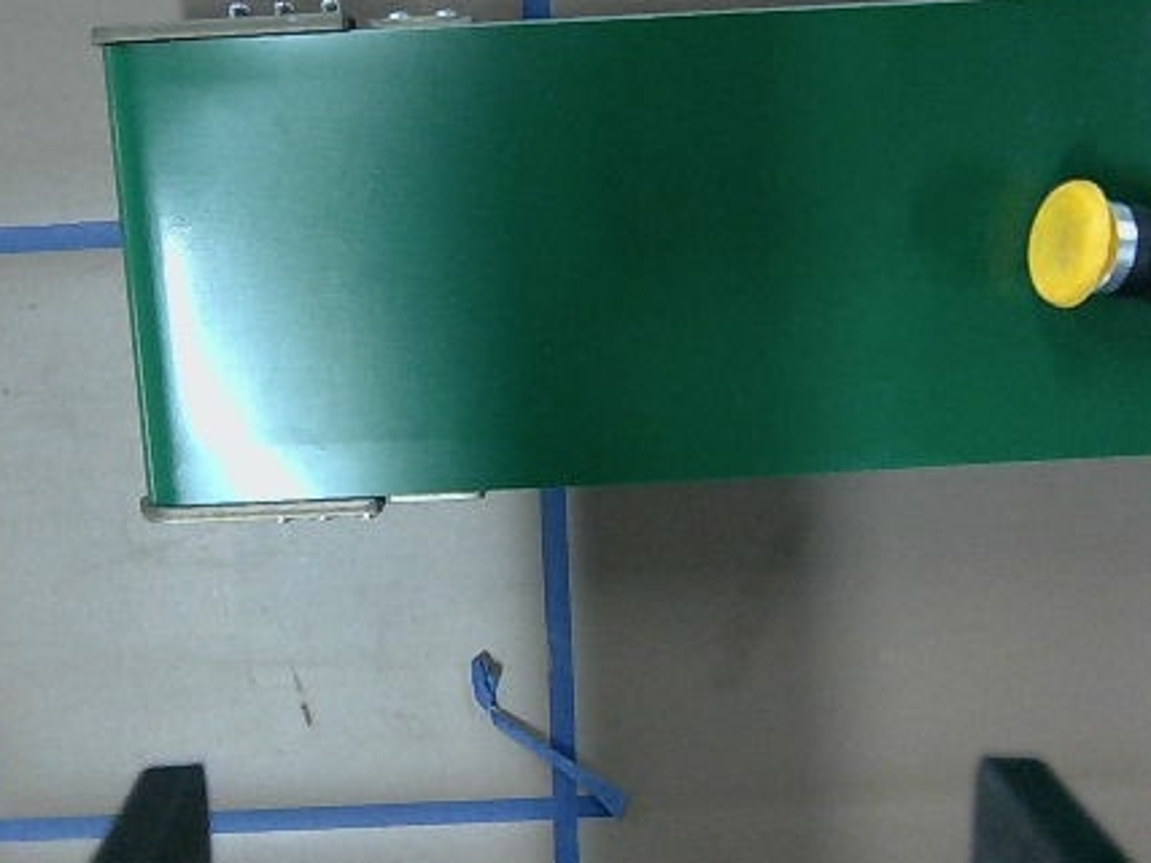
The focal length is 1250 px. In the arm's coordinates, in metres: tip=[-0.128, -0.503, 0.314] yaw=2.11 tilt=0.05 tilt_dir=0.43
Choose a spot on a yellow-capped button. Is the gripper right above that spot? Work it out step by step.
Yellow-capped button: at (1071, 246)
Where the gripper would land: (543, 389)
Offset right in the picture ≈ 0.158 m
Offset up in the picture ≈ 0.045 m
Picture right, in the arm's axes = (cos(yaw), sin(yaw)) = (cos(2.11), sin(2.11)) = (-0.513, 0.858)
Picture up, in the arm's axes = (-sin(yaw), cos(yaw)) = (-0.858, -0.513)
Move = offset right × picture right + offset up × picture up = 0.158 × (-0.513, 0.858) + 0.045 × (-0.858, -0.513) = (-0.120, 0.112) m
Target = tip + move = (-0.128, -0.503) + (-0.120, 0.112) = (-0.248, -0.391) m
Distance to move = √((-0.120)² + 0.112²) = 0.164 m
Lined up (within 0.02 m)? 0.164 ≥ 0.02, so no
